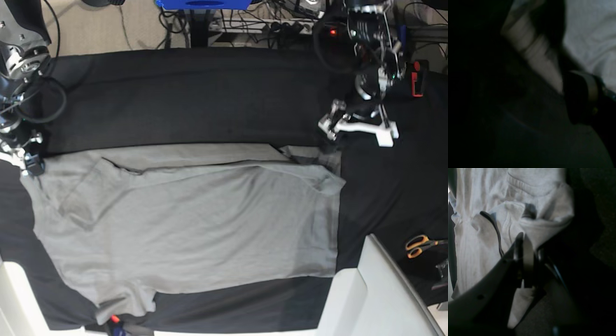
Estimate depth: the T-shirt at (614,46).
A. 929 millimeters
B. 522 millimeters
C. 294 millimeters
D. 1652 millimeters
Answer:
C
What distance separates the spot at (552,136) from the camera?
A. 516 millimeters
B. 313 millimeters
C. 190 millimeters
Answer:
C
Estimate depth: the spot at (545,138).
A. 105 millimeters
B. 182 millimeters
Answer:
B
By what amount is the spot at (600,27) deeper than the spot at (584,6)?
A. 61 millimeters
B. 191 millimeters
C. 35 millimeters
D. 108 millimeters
Answer:
C
I need to know if the spot at (562,106) is closer than 90 millimeters to the camera.
A. No
B. Yes
Answer:
A
What is the direct line distance between the spot at (562,106) and the T-shirt at (614,46)?
A. 201 millimeters
B. 312 millimeters
C. 747 millimeters
D. 483 millimeters
Answer:
A
If you measured from the camera, would the spot at (563,23) or the spot at (611,18) be closer?
A. the spot at (611,18)
B. the spot at (563,23)
Answer:
B
